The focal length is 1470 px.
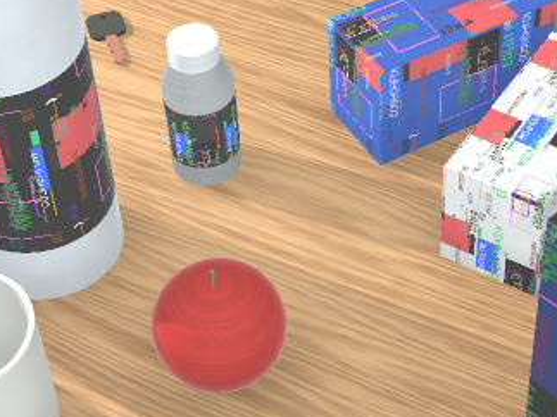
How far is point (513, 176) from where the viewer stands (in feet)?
2.579

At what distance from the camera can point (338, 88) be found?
91.3 centimetres

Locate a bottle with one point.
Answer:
(200,107)

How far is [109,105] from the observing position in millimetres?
954

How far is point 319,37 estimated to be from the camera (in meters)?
0.991

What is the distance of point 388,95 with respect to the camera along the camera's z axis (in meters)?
0.864

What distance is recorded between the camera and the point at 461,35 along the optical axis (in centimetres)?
86.7

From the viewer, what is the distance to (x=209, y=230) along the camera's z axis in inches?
34.38
